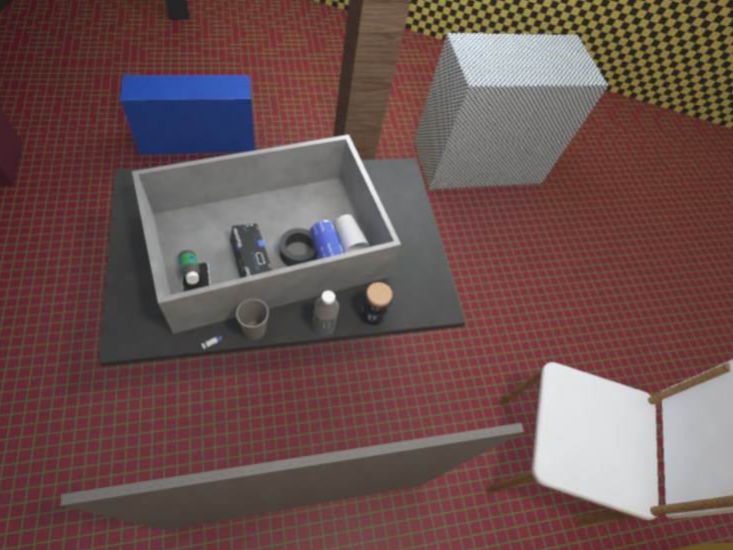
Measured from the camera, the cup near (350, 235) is 4.5 feet away.
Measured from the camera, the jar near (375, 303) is 3.9 feet away.
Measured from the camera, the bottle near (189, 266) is 4.1 feet away.
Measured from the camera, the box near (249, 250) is 4.2 feet away.
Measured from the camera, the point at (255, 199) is 4.8 feet away.
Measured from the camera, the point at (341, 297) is 4.4 feet away.
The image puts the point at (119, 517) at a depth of 3.9 feet.
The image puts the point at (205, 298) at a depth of 3.7 feet.
